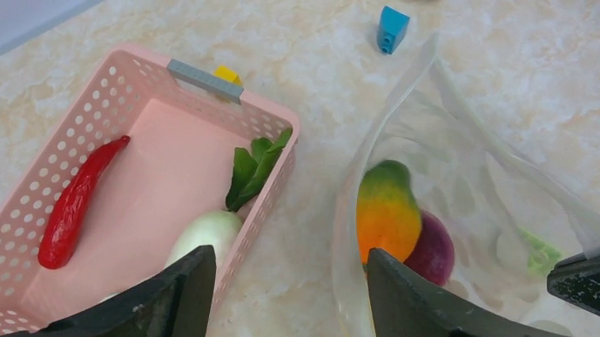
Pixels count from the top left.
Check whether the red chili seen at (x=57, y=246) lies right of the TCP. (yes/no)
No.
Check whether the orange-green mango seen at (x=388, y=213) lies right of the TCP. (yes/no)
Yes.
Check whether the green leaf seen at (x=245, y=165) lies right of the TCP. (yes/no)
No.
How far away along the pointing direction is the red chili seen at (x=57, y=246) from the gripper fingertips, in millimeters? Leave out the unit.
130
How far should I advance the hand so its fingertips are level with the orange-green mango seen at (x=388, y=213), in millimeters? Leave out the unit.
87
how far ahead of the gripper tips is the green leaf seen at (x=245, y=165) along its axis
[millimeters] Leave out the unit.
198
